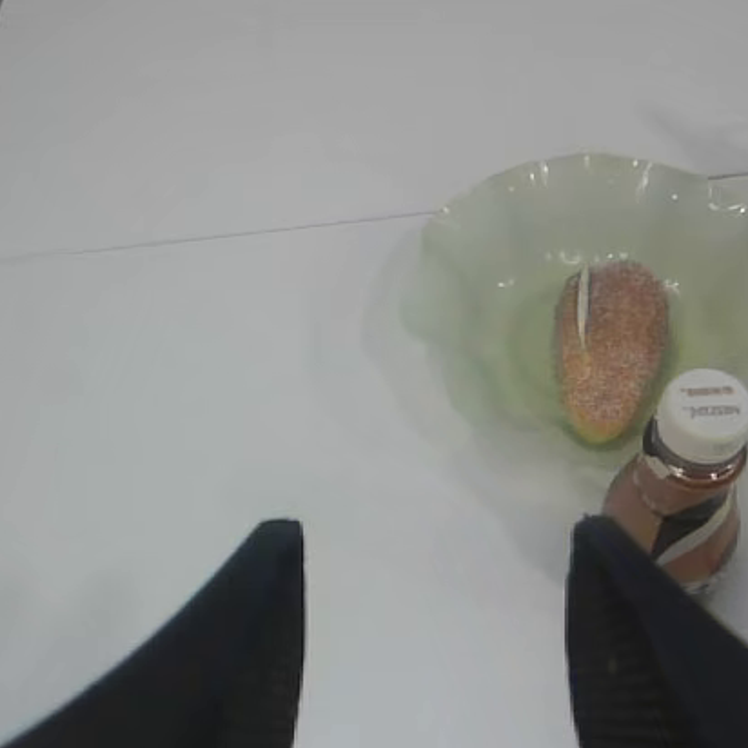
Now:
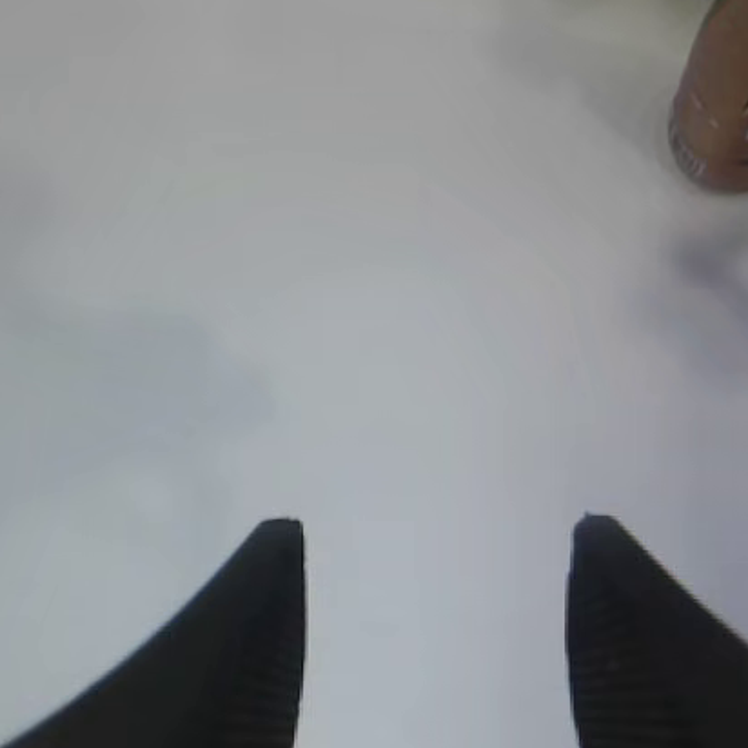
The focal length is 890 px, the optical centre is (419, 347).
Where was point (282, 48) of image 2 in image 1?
[262, 504]
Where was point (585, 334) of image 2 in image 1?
out of view
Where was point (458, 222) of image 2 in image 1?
[414, 660]
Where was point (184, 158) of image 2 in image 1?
[168, 603]
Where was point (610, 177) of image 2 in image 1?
[547, 617]
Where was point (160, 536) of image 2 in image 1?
out of view
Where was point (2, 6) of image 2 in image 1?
[23, 471]
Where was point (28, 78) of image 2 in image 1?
[36, 533]
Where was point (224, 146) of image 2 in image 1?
hidden
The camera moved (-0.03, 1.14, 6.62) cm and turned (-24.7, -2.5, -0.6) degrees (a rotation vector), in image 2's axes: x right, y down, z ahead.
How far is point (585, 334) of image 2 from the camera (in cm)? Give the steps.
In image 1: out of view, so can't triangulate
Depth ≈ 36.9 cm
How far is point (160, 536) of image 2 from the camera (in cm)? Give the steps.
In image 1: out of view, so can't triangulate
Depth ≈ 37.2 cm
